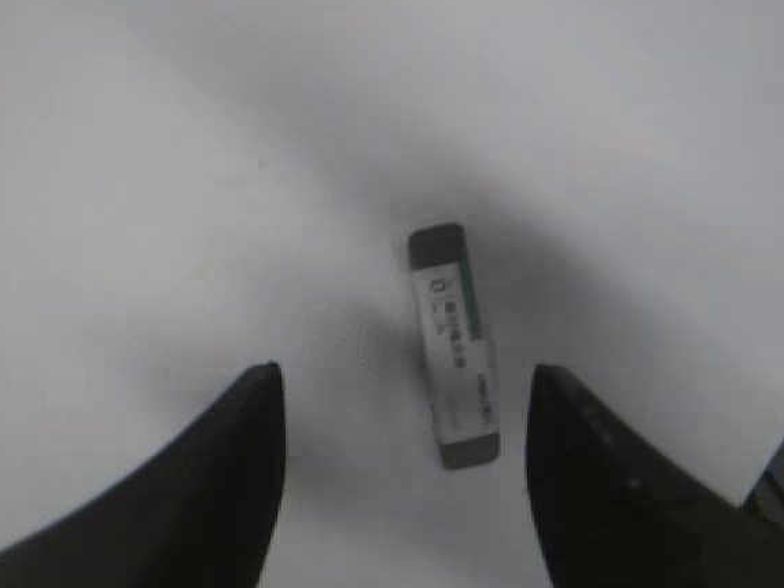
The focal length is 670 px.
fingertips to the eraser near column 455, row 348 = 0.057 m.
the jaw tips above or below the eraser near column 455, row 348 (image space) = Below.
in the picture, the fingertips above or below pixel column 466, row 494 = Above.
